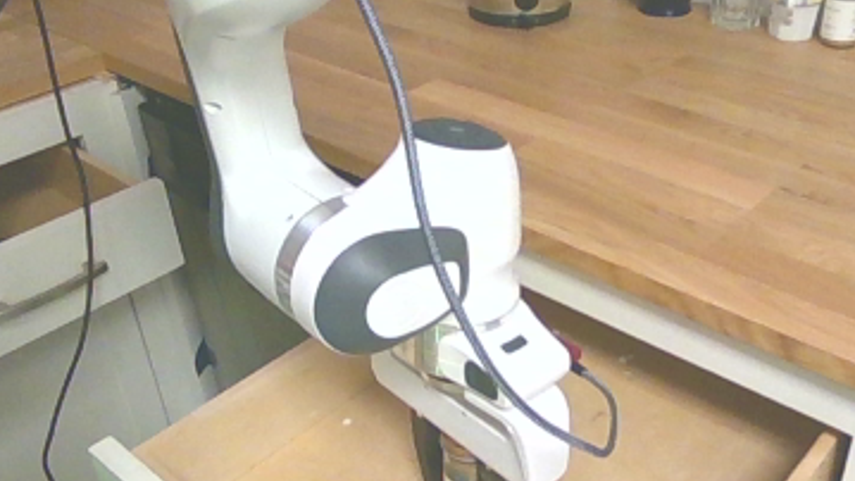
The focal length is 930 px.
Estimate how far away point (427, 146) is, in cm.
59.3
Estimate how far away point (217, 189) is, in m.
0.617
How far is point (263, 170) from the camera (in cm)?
61.4
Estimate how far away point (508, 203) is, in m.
0.623
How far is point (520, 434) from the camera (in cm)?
64.1
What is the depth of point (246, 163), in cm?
60.2
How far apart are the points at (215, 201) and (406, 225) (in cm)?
14.5
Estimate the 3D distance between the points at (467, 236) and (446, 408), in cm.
18.0
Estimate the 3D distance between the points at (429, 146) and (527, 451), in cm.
22.2
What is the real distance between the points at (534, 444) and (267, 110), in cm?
28.7
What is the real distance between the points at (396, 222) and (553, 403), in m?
0.183
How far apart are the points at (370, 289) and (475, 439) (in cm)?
20.0
